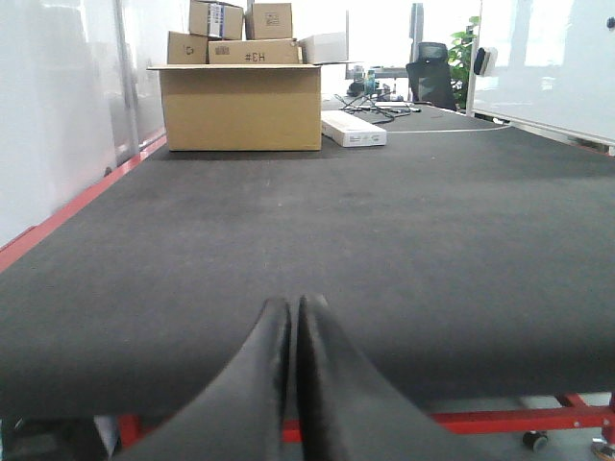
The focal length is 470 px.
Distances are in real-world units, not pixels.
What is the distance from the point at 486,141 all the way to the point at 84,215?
47.85 inches

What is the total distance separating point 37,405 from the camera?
46.1 cm

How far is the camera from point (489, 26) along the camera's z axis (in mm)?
2030

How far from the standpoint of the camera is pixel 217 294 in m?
0.56

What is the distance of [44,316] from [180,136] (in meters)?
0.94

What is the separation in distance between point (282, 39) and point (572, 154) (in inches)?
33.93

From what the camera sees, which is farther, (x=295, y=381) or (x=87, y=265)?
(x=87, y=265)

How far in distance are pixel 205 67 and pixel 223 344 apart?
37.86 inches

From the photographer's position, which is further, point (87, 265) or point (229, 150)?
point (229, 150)

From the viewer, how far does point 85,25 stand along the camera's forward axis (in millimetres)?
1137

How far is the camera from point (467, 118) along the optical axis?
2051 mm

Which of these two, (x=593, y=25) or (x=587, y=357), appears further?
(x=593, y=25)

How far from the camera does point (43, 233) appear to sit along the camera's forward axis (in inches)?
32.53

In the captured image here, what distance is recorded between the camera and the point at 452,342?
0.49 metres

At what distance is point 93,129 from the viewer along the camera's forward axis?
1160 millimetres

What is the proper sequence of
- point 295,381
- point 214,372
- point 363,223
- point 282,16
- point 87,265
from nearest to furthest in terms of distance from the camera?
1. point 295,381
2. point 214,372
3. point 87,265
4. point 363,223
5. point 282,16

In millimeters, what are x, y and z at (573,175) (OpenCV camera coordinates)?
(621, -77, 1088)

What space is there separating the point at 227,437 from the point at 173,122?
1390mm

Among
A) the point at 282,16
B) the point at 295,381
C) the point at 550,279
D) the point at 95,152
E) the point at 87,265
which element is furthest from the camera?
the point at 282,16

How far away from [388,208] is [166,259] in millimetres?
411

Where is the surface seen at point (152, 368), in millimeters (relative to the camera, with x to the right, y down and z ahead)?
(-144, 156, 465)

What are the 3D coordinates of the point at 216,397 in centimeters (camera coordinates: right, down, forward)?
(-1.3, 2.9, 7.3)

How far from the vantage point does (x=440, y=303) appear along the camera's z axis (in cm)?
53.8
